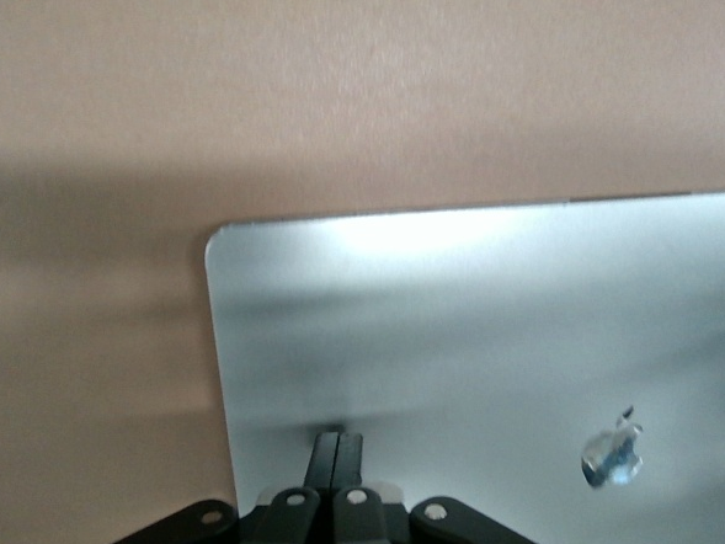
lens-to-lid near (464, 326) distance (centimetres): 17
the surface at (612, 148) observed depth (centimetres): 17
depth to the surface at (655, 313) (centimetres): 19
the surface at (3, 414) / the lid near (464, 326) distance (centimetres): 15
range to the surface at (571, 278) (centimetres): 18
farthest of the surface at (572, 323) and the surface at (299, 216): surface at (572, 323)
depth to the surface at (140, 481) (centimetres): 16
